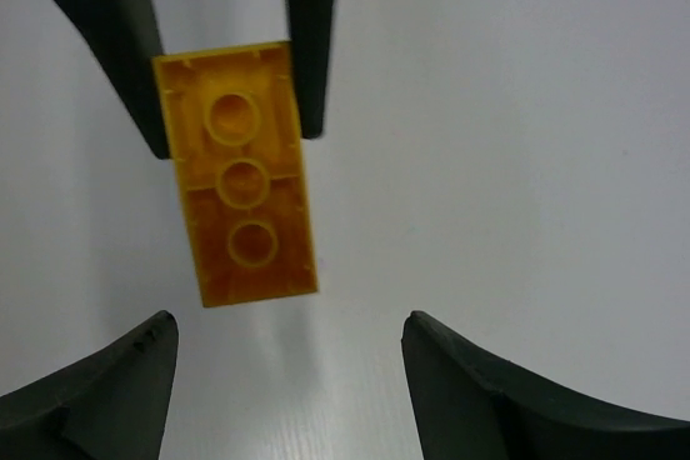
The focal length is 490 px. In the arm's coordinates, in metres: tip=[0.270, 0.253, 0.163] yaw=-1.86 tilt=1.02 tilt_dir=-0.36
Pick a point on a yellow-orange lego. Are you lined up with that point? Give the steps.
Yellow-orange lego: at (228, 100)
Going straight down, the gripper lands at: (261, 334)
Gap right in the picture ≈ -0.019 m
Gap up in the picture ≈ 0.056 m
Picture right, in the arm's axes = (cos(yaw), sin(yaw)) = (cos(-1.86), sin(-1.86)) = (-0.285, -0.958)
Picture up, in the arm's axes = (-sin(yaw), cos(yaw)) = (0.958, -0.285)
Move = gap right × picture right + gap up × picture up = -0.019 × (-0.285, -0.958) + 0.056 × (0.958, -0.285) = (0.059, 0.002) m
New position = tip + move = (0.270, 0.253) + (0.059, 0.002) = (0.329, 0.255) m
Length of the move = √(0.059² + 0.002²) = 0.059 m
Lined up (within 0.02 m)? 0.059 ≥ 0.02, so no
